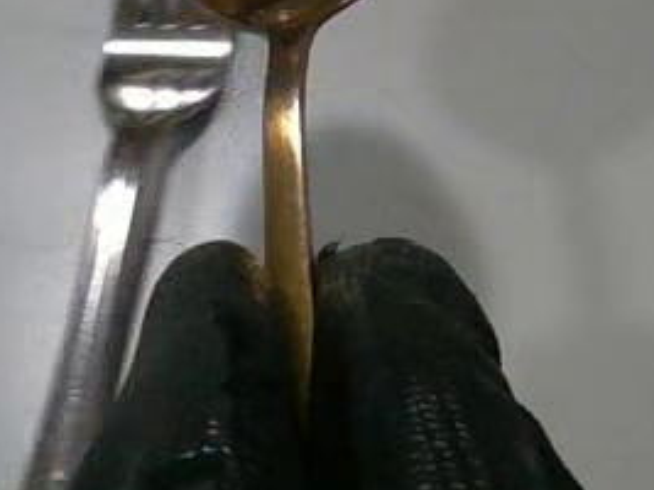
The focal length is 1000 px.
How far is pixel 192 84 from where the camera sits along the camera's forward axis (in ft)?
0.572

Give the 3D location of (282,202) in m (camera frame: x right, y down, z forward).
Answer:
(-0.005, -0.005, 0.104)

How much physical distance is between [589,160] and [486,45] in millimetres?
30

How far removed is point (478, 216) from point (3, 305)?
0.253 ft

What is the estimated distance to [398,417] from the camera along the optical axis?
6.9cm

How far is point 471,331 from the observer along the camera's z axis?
0.271ft

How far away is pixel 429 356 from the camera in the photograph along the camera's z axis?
0.075m

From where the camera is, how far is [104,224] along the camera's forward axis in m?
0.159

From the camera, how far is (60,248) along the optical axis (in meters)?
0.156

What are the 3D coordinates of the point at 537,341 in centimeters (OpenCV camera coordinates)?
(3.1, 1.4, 15.1)

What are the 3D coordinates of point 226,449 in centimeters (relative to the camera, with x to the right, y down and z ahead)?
(-0.7, 1.3, 6.5)

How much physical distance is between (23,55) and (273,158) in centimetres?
8.7

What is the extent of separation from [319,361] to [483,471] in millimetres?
23

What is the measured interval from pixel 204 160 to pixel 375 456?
10.9 centimetres

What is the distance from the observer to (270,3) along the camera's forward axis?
4.62 inches

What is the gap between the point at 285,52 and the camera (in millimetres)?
119

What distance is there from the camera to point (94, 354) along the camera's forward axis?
147 mm
